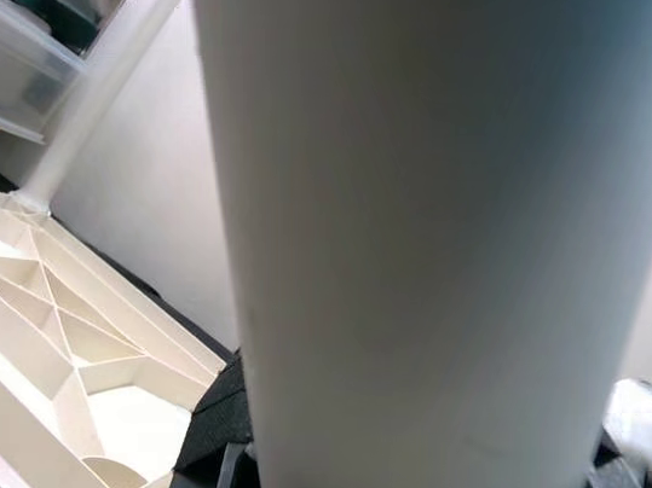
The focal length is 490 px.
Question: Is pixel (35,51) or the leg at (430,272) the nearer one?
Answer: The leg at (430,272).

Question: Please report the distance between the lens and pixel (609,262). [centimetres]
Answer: 4.6 cm.

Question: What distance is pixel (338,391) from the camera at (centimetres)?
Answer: 5.3 cm.

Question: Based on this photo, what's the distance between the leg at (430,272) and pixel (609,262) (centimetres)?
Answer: 1.7 cm.

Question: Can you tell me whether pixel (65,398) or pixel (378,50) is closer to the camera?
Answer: Pixel (378,50).

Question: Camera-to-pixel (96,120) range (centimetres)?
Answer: 64.1 cm.

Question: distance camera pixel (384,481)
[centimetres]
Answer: 5.6 cm.

